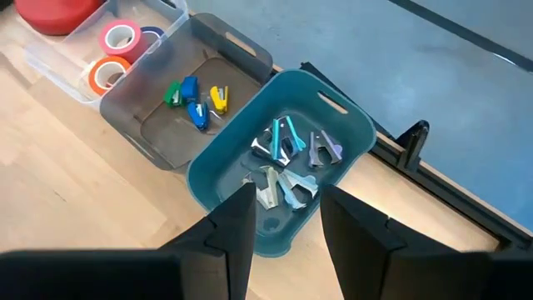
How far do I shift left or right to line up with the teal bin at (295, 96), in centimeters?

It's 3.0 cm right.

What's the distance between the gripper's fingertips and the teal staple remover at (287, 142), in centimeters?

The teal staple remover at (287, 142) is 26.8 cm away.

Along the gripper's forward direction, how far do the fingertips have left to the teal bin, in centimeters?

About 27.9 cm along the axis.

